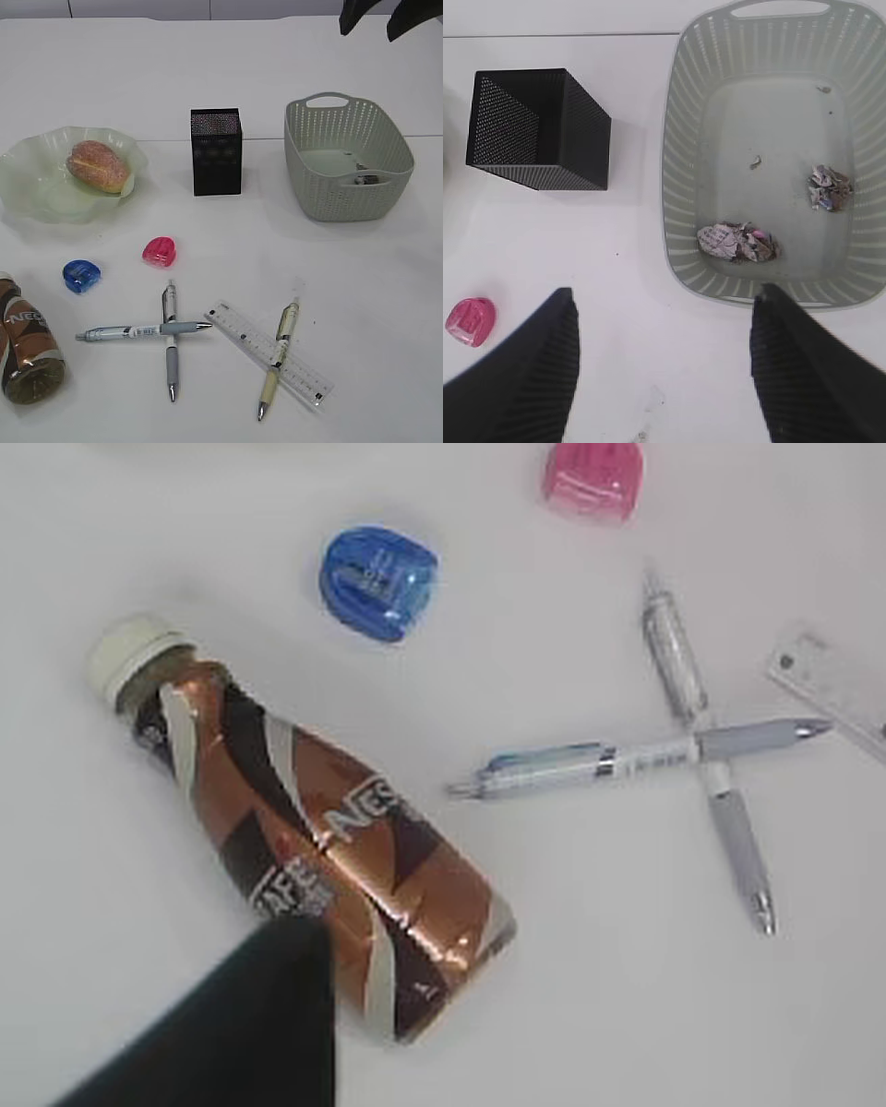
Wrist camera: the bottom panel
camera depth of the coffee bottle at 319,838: 0.41 metres
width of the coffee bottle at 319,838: 0.05 metres
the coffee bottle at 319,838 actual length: 0.16 metres
